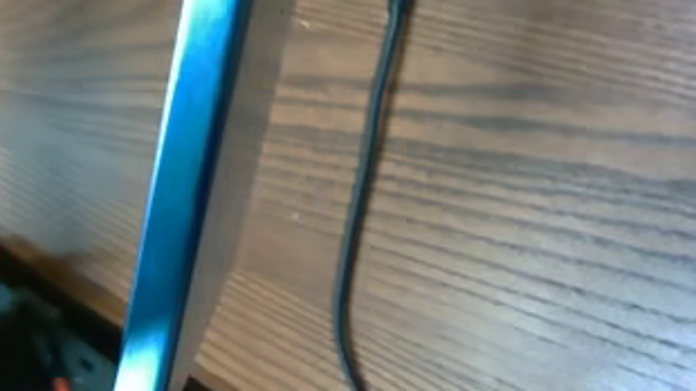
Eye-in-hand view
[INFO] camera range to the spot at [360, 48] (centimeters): 28
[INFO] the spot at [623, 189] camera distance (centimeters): 24
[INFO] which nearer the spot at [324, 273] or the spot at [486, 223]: spot at [486, 223]
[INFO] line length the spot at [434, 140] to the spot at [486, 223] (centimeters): 3
